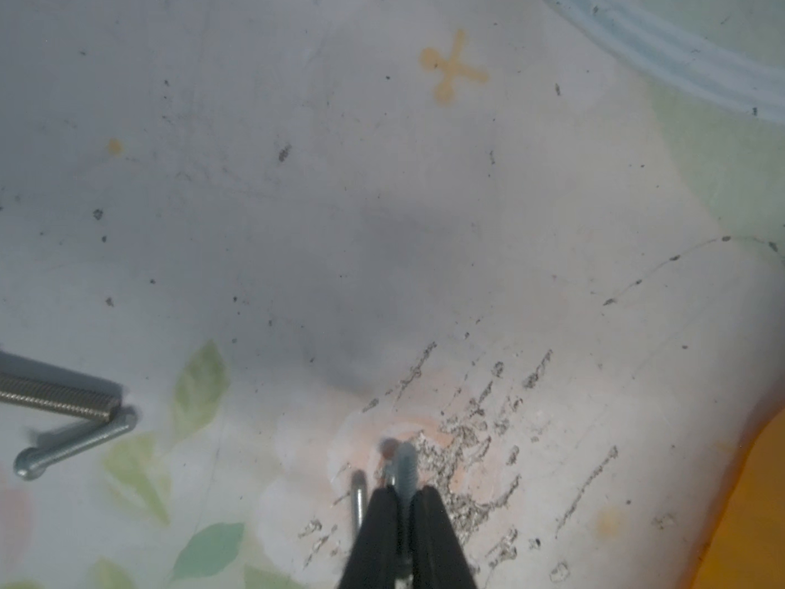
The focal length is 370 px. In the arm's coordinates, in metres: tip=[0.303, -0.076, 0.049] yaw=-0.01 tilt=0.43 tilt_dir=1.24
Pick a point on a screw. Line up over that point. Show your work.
Screw: pixel (32, 461)
Going straight down, the gripper lands at: (388, 423)
Gap right in the image ≈ -0.111 m
Gap up in the image ≈ -0.003 m
Image right, in the arm's axes = (cos(yaw), sin(yaw)) = (cos(-0.01), sin(-0.01)) = (1.000, -0.010)
Image up, in the arm's axes = (-sin(yaw), cos(yaw)) = (0.010, 1.000)
Move = gap right * image right + gap up * image up = -0.111 * (1.000, -0.010) + (-0.003) * (0.010, 1.000) = (-0.111, -0.002) m
Goal = tip + move = (0.303, -0.076) + (-0.111, -0.002) = (0.192, -0.078) m
Distance to move = sqrt((-0.111)^2 + (-0.002)^2) = 0.111 m
Lined up before the move (within 0.02 m)? 0.111 >= 0.02, so no
